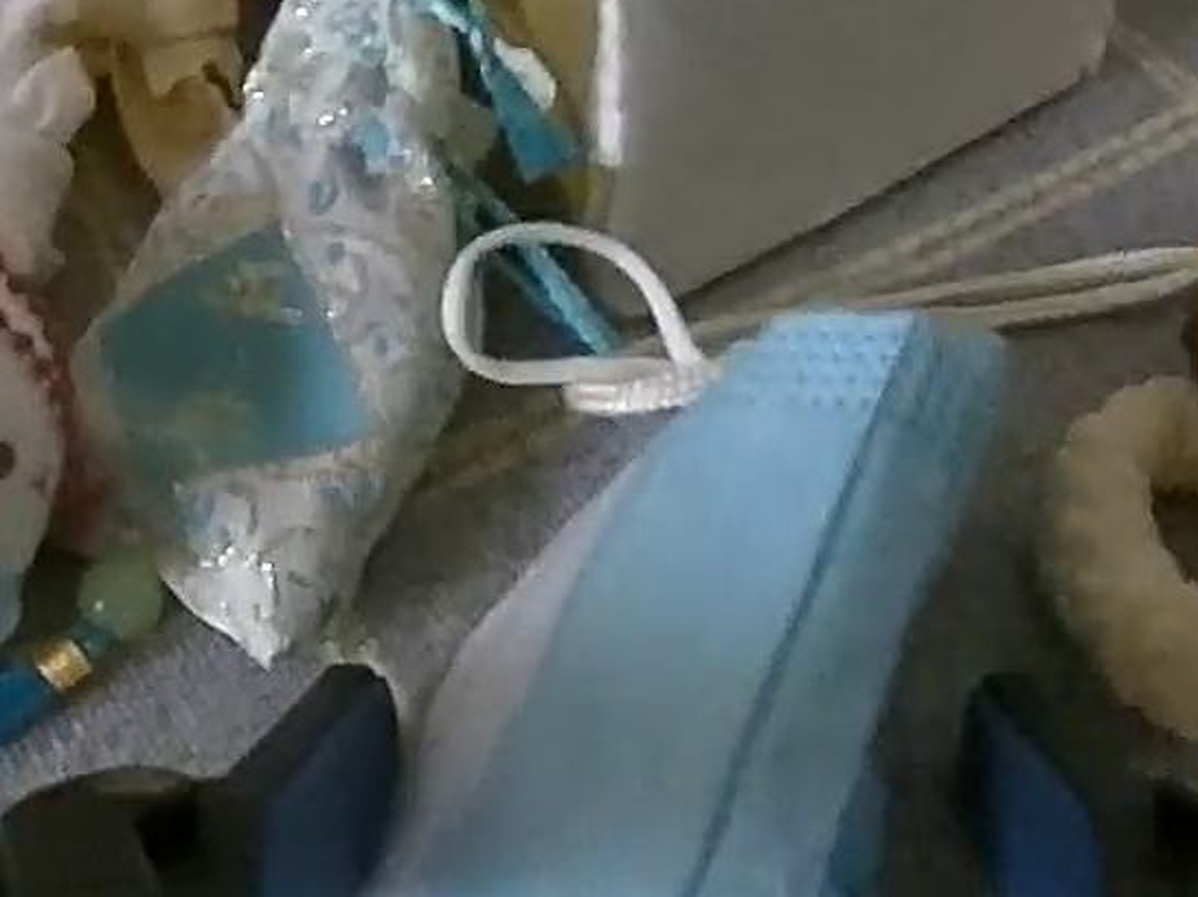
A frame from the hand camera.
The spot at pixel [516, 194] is 2.2 cm above the work surface.
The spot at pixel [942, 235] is 0.0 cm above the work surface.
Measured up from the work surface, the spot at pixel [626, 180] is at 2.6 cm.
